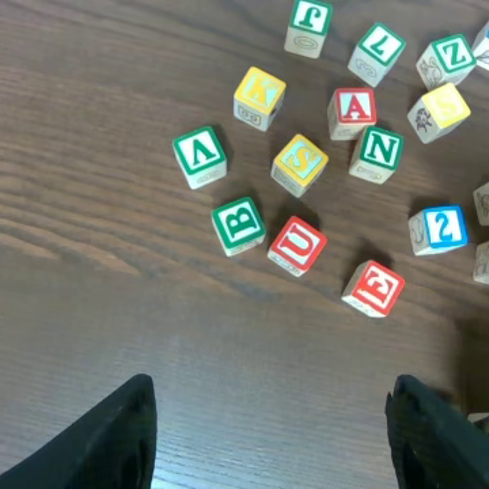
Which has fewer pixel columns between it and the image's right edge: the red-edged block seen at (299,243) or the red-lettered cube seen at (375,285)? The red-lettered cube.
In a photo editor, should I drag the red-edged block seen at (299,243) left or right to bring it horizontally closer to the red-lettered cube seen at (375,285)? Right.
